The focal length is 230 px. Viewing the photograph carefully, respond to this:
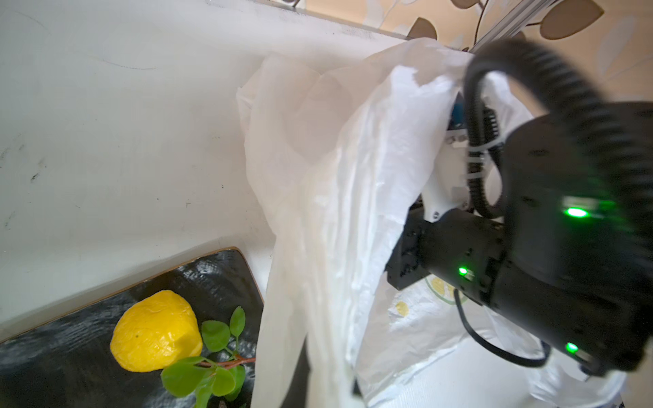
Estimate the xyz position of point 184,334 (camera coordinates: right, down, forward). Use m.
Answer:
(-0.113, 0.097, 0.181)

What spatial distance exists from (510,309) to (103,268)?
0.327 metres

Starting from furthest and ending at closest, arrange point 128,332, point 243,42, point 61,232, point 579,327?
point 243,42, point 61,232, point 128,332, point 579,327

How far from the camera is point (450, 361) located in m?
0.330

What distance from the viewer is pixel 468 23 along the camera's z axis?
1.775 ft

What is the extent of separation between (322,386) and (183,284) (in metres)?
0.212

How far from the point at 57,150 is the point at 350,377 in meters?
0.329

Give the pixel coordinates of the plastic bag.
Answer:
[335,177]

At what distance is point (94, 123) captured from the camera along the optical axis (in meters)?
0.241

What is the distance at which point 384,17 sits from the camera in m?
0.478

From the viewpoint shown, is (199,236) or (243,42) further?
(243,42)

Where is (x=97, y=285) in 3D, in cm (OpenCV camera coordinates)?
(-21.0, 7.0, 20.8)

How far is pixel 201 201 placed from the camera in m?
0.261

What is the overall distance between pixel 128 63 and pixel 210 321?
29.5 cm

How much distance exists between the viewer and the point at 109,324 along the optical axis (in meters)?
0.195

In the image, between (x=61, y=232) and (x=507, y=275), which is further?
(x=61, y=232)

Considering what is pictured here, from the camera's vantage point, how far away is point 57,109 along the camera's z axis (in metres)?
0.233

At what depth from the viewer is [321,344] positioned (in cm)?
7.9
